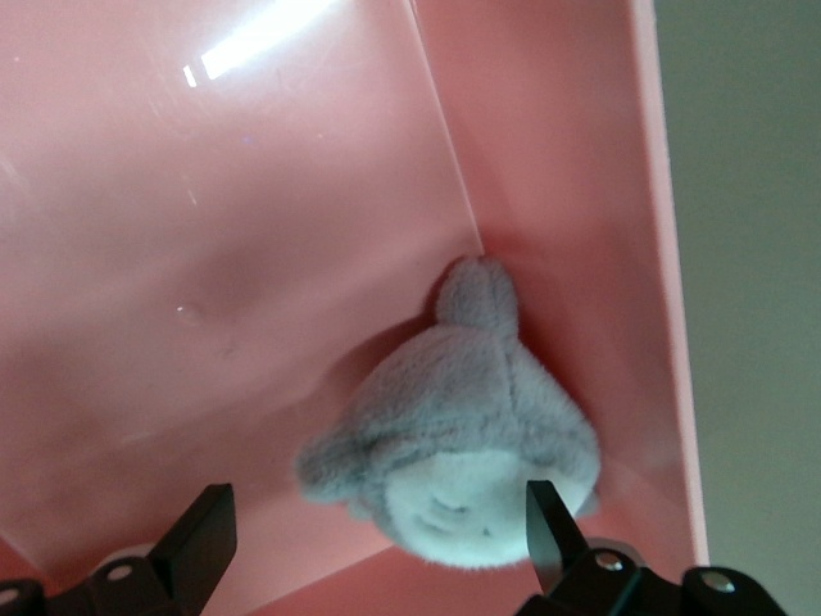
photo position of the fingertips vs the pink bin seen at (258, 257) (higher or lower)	Lower.
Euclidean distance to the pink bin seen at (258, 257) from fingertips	91 mm.
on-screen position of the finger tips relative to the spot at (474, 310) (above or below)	Below.
